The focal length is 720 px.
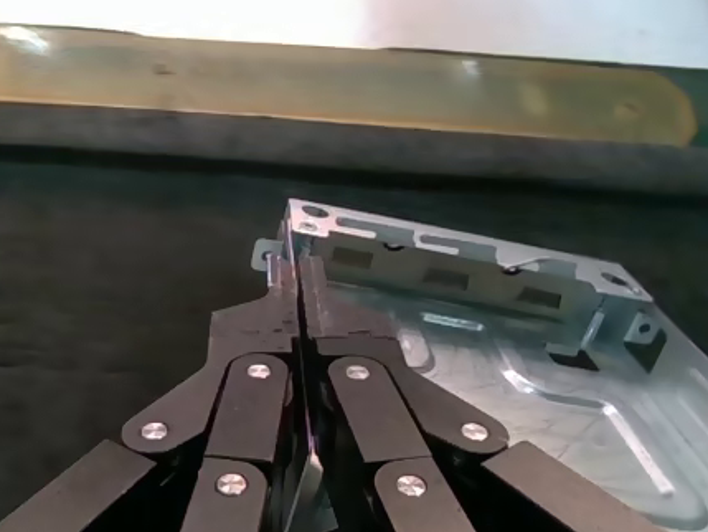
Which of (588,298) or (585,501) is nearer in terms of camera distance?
(585,501)

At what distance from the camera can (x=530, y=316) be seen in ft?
0.702

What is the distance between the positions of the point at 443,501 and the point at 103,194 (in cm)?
20.3

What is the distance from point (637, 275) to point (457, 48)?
13.9 centimetres

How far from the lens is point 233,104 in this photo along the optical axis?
0.279m

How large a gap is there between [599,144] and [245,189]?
14.1 cm

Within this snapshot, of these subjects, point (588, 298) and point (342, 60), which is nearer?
point (588, 298)

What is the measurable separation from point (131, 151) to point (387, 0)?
168 mm

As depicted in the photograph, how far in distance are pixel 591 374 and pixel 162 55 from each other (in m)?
0.200

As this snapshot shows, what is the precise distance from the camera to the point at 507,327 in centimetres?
21.2

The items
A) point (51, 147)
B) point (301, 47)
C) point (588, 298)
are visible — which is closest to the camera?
point (588, 298)

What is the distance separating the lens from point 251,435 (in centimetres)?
9.7

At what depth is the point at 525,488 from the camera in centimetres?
9.3

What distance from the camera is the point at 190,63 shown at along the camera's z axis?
287 mm

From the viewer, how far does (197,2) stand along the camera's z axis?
0.341 meters

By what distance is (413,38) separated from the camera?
35.2cm

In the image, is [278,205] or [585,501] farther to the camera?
[278,205]

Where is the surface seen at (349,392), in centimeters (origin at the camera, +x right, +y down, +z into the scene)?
(-0.1, 1.9, 11.0)

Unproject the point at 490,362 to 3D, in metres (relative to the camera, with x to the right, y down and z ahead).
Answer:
(0.036, 0.026, 0.201)

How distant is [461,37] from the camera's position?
357mm

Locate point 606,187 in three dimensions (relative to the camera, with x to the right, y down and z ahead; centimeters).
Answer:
(9.5, -3.0, 29.3)

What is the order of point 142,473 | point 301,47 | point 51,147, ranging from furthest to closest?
point 301,47, point 51,147, point 142,473

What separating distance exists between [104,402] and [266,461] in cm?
14.5
